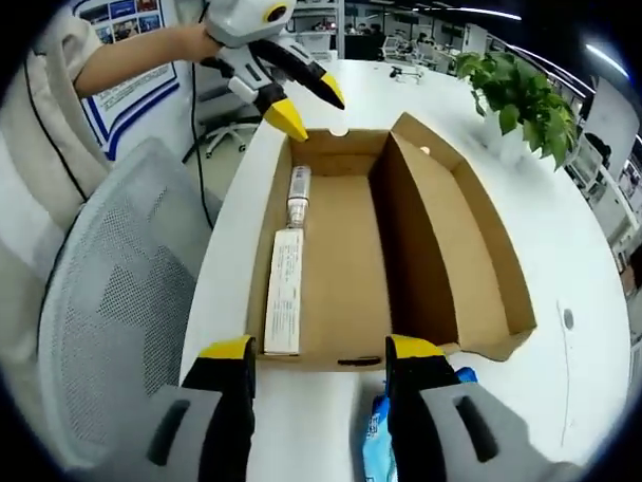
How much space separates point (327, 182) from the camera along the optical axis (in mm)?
349

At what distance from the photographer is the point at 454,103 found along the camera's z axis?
2.143ft

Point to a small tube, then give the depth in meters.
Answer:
(298, 196), 0.293 meters

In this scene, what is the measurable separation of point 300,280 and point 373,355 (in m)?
0.108

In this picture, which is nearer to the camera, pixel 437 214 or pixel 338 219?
pixel 437 214

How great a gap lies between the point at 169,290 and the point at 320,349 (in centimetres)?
21.9

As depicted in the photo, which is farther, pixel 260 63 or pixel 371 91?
pixel 371 91

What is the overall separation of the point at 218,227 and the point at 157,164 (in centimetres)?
13.4

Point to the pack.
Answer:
(379, 442)

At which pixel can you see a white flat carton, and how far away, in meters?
(285,291), 0.182 meters

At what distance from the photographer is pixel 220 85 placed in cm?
151.8

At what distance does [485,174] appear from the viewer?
0.374 m

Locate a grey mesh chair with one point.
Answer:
[108,309]

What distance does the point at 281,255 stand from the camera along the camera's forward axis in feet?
0.661

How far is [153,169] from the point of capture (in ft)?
0.748

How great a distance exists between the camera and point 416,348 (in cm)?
8.4

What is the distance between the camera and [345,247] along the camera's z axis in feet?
0.913

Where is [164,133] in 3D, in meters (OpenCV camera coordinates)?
(-1.308, -0.898, 1.358)

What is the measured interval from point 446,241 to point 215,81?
7.302 feet

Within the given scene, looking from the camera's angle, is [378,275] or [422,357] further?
[378,275]

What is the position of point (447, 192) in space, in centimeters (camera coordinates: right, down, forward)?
(17.5, -6.7, 26.9)
